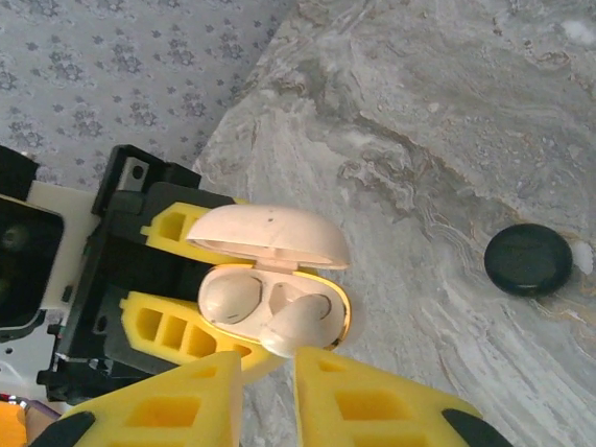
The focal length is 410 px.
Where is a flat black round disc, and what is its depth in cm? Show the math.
Position in the image: (527, 259)
Endpoints: (528, 224), (528, 297)
Size in pixels = 297 − 224 = 73 px
Physical size ≈ 4.7 cm
Depth = focal length × physical size ÷ size in pixels = 410 × 4.7 ÷ 73 = 26.4 cm
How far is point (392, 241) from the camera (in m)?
0.353
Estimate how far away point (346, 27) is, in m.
0.524
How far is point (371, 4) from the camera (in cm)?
50.5
